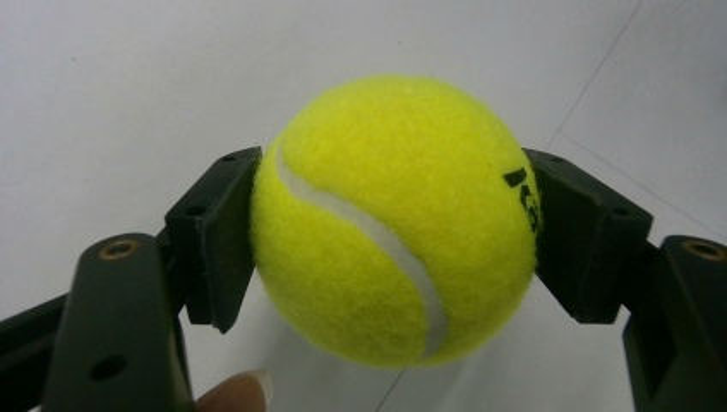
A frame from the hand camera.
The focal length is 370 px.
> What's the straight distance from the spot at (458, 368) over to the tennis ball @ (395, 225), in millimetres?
84
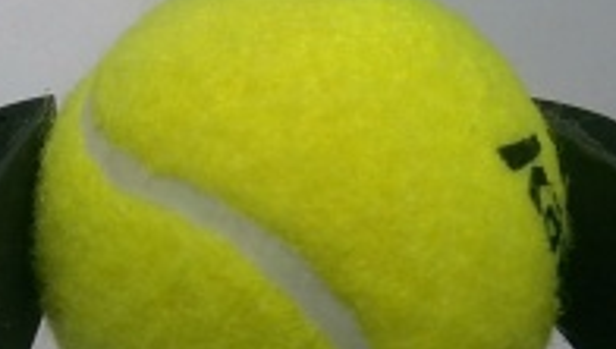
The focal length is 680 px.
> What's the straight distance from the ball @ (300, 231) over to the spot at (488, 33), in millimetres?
317
